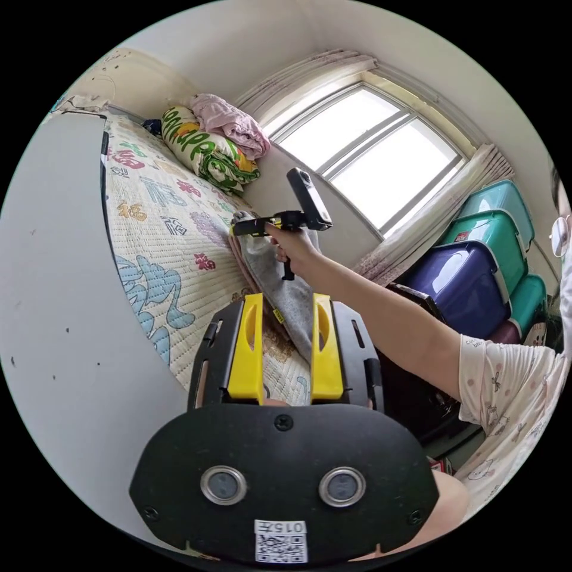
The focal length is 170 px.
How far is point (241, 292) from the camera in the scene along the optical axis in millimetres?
405

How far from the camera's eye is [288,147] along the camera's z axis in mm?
1618

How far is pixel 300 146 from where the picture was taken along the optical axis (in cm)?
158.0

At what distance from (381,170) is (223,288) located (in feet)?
6.736

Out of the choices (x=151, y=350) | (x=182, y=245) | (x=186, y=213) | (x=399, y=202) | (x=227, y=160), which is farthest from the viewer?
(x=399, y=202)

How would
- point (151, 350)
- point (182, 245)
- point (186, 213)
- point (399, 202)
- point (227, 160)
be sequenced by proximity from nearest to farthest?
point (151, 350), point (182, 245), point (186, 213), point (227, 160), point (399, 202)

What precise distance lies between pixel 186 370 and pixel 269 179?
5.757 ft

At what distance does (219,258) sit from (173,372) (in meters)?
0.348

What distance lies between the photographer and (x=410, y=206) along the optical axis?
4.493 feet

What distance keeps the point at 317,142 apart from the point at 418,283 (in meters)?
1.907

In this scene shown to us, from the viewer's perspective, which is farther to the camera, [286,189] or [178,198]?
[286,189]

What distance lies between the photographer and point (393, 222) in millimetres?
1462

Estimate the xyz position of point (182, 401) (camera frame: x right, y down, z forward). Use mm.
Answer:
(-107, 108, 126)

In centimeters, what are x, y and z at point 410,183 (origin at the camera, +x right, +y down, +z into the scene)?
(133.0, -120.2, 132.1)

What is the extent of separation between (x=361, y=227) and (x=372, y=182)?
0.708 m

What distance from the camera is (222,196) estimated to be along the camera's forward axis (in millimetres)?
1068

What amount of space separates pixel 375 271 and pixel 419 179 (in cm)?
140.3

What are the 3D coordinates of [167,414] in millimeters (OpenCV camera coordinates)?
(-112, 112, 104)

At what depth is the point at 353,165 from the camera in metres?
1.465

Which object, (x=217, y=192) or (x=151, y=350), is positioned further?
(x=217, y=192)

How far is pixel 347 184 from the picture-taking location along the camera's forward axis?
1.532 meters

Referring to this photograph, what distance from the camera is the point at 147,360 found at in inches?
4.86

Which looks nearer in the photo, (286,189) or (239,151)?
(239,151)
